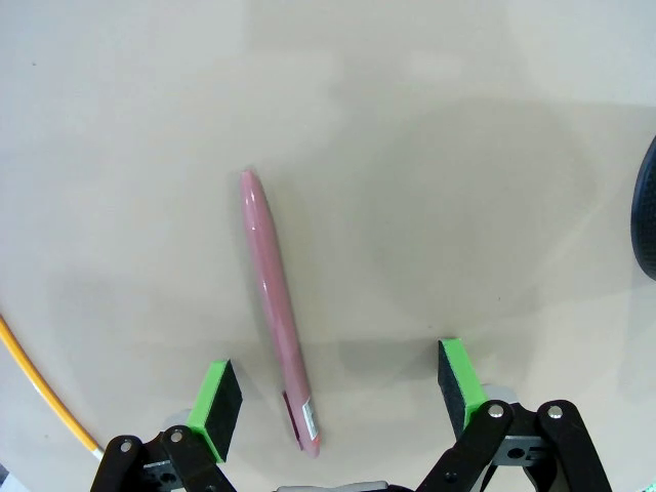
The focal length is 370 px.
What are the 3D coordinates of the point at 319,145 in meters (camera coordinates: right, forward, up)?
(-0.003, 0.112, 0.034)

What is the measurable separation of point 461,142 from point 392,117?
2.4cm

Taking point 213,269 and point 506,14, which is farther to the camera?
point 213,269

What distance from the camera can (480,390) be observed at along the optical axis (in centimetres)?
10.5

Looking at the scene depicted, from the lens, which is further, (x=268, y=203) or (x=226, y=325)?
(x=226, y=325)

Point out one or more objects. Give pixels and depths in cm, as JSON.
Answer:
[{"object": "reddish pen", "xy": [275, 308], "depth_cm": 13.5}]

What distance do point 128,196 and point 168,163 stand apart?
2.2 cm

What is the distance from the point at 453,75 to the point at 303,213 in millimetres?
65

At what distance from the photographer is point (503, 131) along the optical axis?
10.5cm

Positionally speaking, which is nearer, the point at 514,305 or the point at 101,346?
the point at 514,305

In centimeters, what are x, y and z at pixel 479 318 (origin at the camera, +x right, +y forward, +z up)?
(5.9, 13.6, -2.5)

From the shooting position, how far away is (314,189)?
0.388ft

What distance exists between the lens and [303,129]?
0.110 metres

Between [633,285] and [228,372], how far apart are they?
17.8cm

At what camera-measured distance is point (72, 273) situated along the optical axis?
140mm

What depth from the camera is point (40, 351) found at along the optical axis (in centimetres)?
16.7

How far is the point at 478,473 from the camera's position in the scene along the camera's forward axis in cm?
7.2

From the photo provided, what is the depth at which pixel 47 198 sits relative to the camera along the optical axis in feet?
0.410
